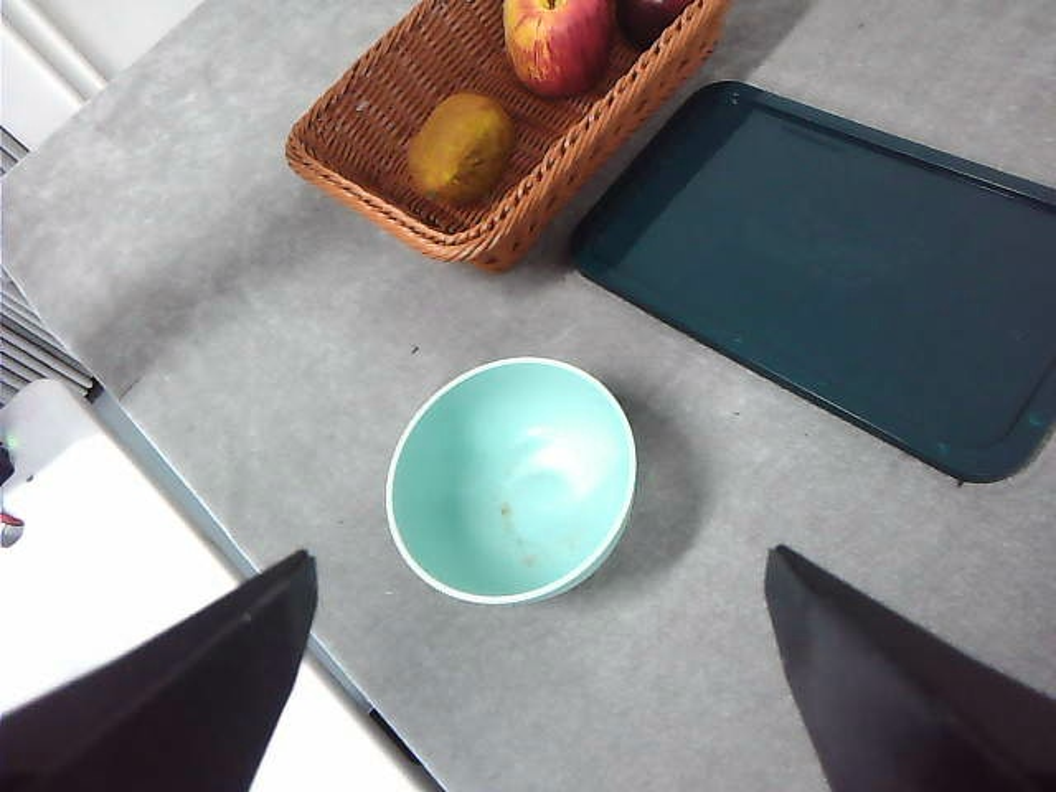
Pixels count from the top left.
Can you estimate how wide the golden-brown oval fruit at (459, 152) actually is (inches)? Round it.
Just about 2 inches.
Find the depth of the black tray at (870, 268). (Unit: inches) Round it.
About 15 inches.
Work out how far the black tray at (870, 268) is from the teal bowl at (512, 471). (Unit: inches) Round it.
That's roughly 9 inches.
